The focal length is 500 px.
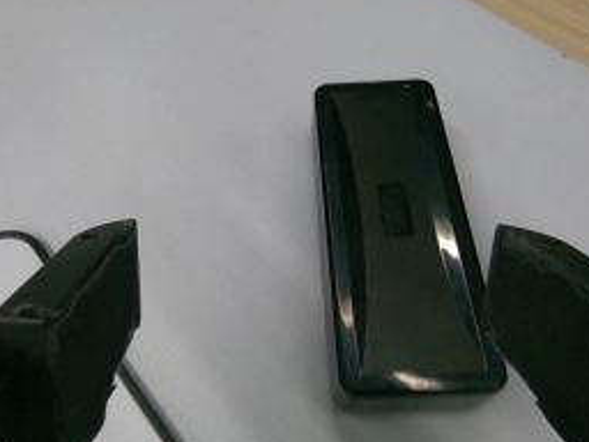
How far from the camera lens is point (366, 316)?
163mm

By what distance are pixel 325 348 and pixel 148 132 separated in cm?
12.9

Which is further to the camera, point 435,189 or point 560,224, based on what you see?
point 560,224

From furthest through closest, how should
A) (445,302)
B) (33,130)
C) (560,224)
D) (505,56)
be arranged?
1. (505,56)
2. (33,130)
3. (560,224)
4. (445,302)

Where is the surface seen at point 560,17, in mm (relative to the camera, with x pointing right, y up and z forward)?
(142, 109, 274)

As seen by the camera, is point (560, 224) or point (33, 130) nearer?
point (560, 224)

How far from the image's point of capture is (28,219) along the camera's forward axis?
0.209 meters

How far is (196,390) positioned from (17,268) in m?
0.089

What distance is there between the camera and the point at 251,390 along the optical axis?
17.5cm

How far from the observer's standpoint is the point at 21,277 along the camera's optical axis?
0.631 feet

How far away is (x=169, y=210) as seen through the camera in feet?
0.692

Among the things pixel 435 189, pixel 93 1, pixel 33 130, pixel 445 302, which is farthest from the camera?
pixel 93 1

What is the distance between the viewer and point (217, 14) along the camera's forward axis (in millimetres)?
274

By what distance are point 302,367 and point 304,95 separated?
0.426 ft

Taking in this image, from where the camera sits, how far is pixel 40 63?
10.15 inches

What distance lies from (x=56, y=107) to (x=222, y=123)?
0.281 feet

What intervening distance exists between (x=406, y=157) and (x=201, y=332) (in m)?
0.101

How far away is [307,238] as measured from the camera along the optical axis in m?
0.204

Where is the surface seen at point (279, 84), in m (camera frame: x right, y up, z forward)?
(-0.008, 0.068, 0.247)

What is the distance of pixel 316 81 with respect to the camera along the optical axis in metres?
0.248

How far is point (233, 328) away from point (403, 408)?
0.215 ft

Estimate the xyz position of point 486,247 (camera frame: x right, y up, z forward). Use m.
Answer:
(0.076, -0.010, 0.203)
